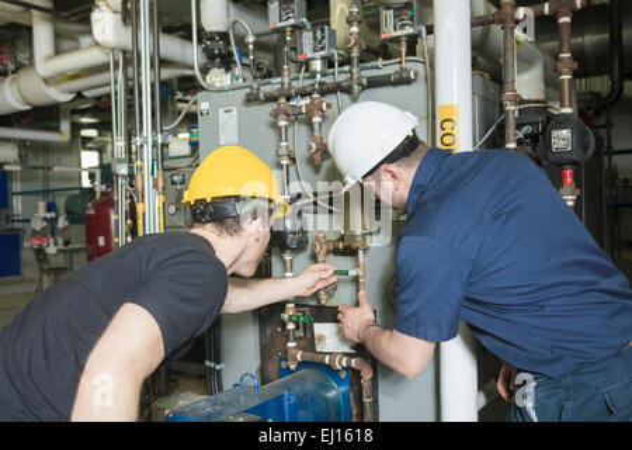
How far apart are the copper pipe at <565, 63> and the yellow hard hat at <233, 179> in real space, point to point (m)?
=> Around 1.17 meters
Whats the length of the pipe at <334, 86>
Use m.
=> Around 0.59 meters
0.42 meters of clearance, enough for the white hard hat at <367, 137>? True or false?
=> True
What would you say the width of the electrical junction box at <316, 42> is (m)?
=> Around 0.11 meters
